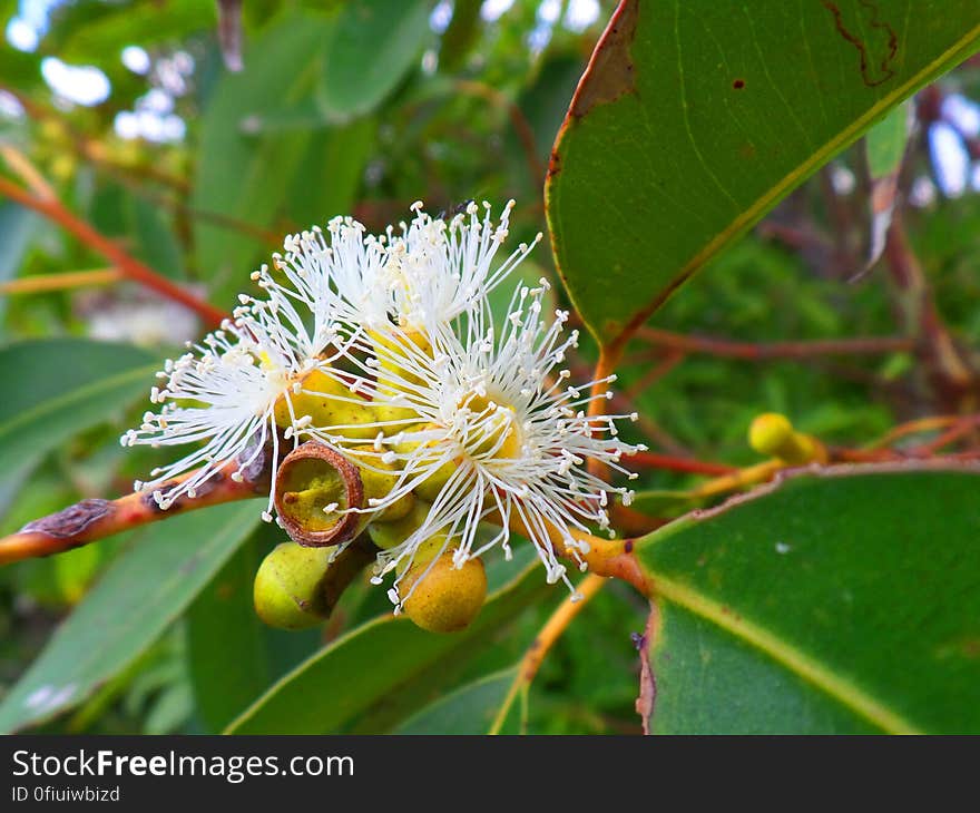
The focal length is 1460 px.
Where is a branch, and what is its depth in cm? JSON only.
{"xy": [773, 346], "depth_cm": 21.9}
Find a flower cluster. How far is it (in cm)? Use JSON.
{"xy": [402, 393], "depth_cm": 10.9}
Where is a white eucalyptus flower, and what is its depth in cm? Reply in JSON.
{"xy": [488, 433], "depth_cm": 11.1}
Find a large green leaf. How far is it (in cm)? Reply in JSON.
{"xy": [382, 669], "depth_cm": 13.6}
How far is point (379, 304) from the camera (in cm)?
11.5
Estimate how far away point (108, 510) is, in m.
0.103
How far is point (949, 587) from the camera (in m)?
0.096
